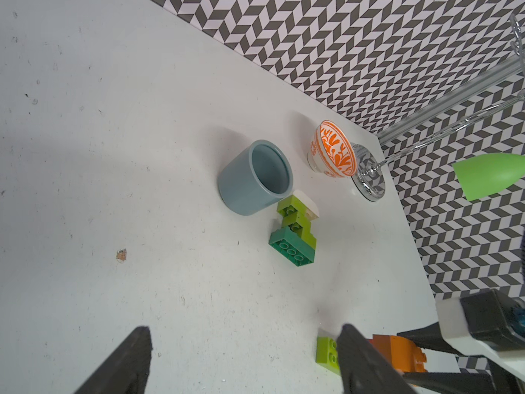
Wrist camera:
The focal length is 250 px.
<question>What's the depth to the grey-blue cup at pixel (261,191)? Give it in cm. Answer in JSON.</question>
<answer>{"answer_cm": 30.4}</answer>
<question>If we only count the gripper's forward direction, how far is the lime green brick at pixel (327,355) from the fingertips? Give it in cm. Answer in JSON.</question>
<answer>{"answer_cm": 14.7}</answer>
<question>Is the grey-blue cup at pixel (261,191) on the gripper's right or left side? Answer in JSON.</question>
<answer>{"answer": "right"}</answer>
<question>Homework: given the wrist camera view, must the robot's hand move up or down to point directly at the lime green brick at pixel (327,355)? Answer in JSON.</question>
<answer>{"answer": "down"}</answer>
